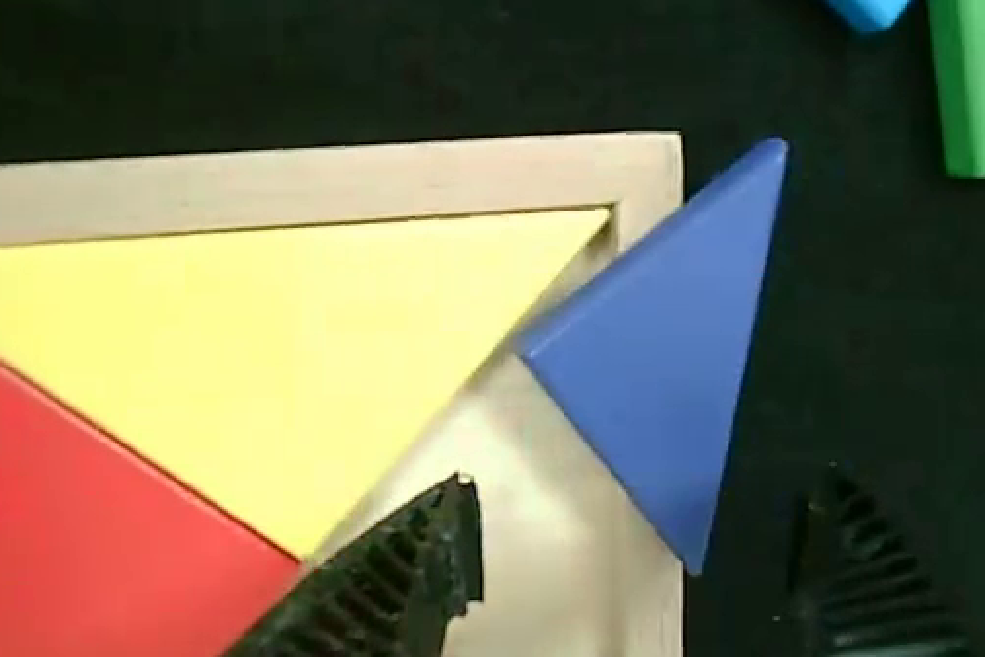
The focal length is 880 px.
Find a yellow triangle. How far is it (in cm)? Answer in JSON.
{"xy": [274, 340], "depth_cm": 13.7}
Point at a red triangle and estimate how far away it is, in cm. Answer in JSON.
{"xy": [77, 595], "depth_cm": 13.9}
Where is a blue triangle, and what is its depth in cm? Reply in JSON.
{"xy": [666, 369], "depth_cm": 14.7}
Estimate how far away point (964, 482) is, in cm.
18.2
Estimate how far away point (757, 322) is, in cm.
16.1
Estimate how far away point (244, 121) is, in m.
0.131
